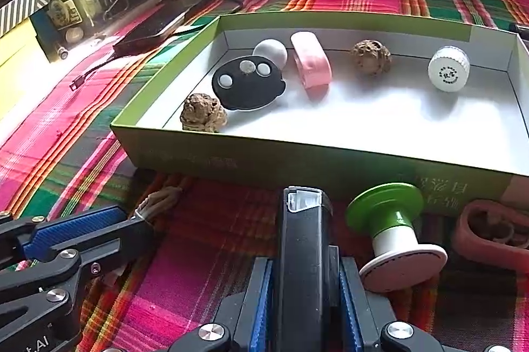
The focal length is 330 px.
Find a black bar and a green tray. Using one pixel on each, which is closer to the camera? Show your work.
Black bar: pixel (302, 276), depth ≈ 10.3 cm
Green tray: pixel (336, 168), depth ≈ 13.9 cm
Depths: 10.3 < 13.9
Closer to the camera: black bar
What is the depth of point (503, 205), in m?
0.12
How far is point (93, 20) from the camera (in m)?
0.42
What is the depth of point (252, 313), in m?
0.09
